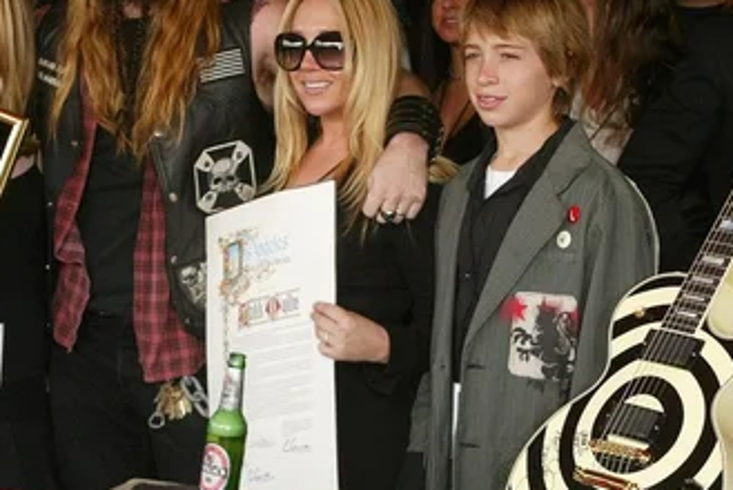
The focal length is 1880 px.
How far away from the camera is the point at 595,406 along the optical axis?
2.82 metres

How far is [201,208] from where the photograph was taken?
14.3 feet

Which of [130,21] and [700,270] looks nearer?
[700,270]

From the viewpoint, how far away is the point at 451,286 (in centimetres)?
398

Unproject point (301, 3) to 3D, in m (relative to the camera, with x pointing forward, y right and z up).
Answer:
(4.25, -0.15, 0.55)

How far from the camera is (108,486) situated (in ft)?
14.4

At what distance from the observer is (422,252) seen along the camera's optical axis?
4.12 m

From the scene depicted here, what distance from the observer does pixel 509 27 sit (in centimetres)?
400

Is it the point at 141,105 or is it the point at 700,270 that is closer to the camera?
the point at 700,270

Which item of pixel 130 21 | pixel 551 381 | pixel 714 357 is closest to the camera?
pixel 714 357

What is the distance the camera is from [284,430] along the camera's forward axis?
397cm

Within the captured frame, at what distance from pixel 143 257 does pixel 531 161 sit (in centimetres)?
98

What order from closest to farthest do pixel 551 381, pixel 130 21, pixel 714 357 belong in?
pixel 714 357 < pixel 551 381 < pixel 130 21

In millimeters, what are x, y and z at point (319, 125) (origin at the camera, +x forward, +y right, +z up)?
(4357, -108, 276)

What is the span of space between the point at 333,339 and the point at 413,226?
16.0 inches

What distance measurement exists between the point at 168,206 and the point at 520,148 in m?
0.86

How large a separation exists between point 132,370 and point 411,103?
2.95ft

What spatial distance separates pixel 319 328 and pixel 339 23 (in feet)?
2.42

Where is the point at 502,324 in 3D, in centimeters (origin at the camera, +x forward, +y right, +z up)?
(386, 28, -16)

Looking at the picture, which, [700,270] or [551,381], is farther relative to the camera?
[551,381]

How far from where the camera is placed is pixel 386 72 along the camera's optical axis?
4.22 m

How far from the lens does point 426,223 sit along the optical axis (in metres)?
4.15

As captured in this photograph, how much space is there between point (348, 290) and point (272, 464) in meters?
0.41
